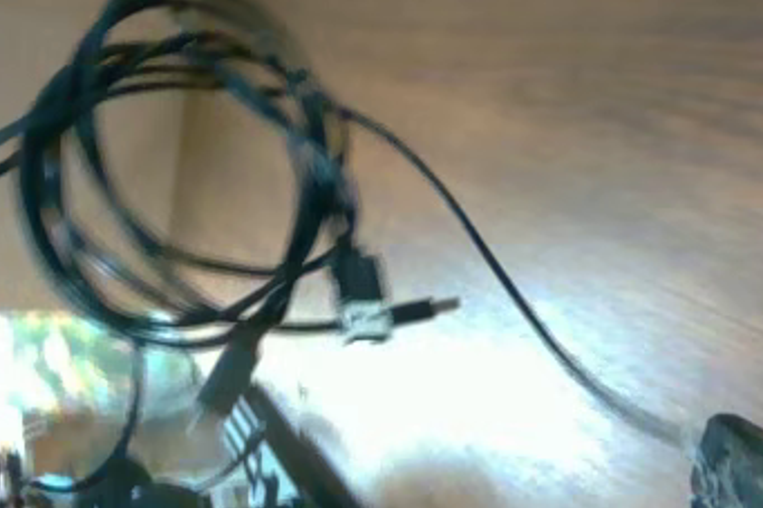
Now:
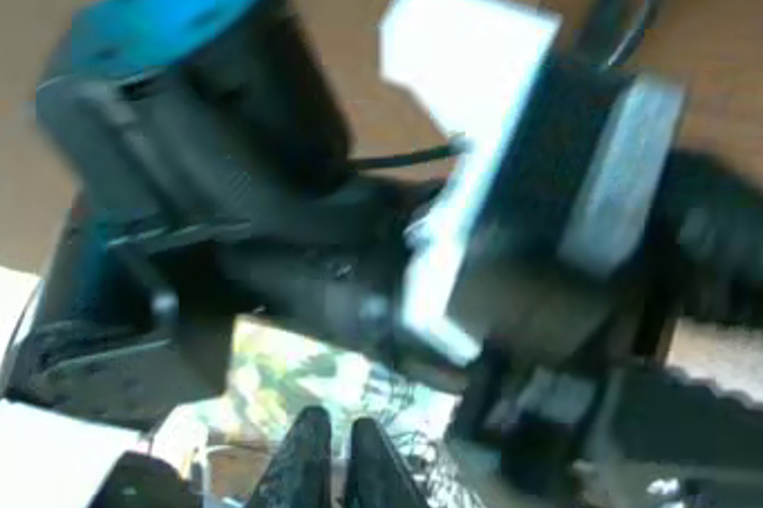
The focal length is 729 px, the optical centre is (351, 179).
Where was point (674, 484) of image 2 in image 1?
moved
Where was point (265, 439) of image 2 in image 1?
[87, 411]
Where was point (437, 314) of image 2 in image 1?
moved
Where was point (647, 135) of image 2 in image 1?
moved
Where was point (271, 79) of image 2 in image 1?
moved
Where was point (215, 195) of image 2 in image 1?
moved
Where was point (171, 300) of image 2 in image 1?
moved
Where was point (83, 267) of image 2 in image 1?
moved
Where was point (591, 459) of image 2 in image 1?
moved
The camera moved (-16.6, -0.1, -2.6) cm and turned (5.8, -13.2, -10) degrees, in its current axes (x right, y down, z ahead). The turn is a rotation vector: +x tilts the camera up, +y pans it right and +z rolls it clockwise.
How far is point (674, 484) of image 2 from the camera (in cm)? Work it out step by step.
Same point in image 1: it moved, so can't triangulate
Estimated depth ≈ 16.9 cm
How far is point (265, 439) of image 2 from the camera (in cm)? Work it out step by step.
Same point in image 1: (87, 411)
Lens distortion: small
With the camera's turn undone = (87, 411) rotated by (-5.8, 13.2, 10) degrees = (218, 444)
Shift in x = 218 − 265 = -47 px
Pixels from centre = 218 − 351 = -133 px
Depth = (focal length × move right − pixels from centre × move ahead) ÷ shift = (729 × (-16.6) − (-133) × (-2.6)) ÷ (-47) = (-12101.4 − 345.8) ÷ (-47) = -12447.2 ÷ (-47) = 264.8 cm
